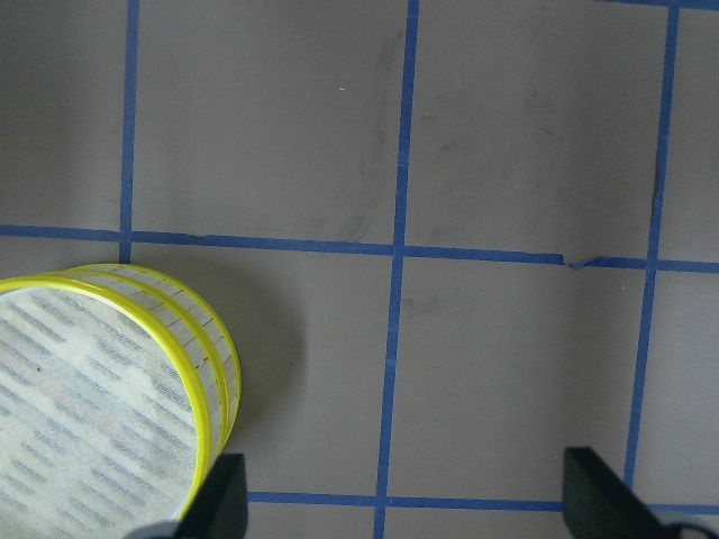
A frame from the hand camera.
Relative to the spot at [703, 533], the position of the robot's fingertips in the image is higher.
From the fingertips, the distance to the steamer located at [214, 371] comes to 27 centimeters.
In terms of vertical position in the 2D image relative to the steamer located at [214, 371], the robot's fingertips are further down.
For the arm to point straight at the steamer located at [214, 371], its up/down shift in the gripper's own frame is 4 centimeters down.
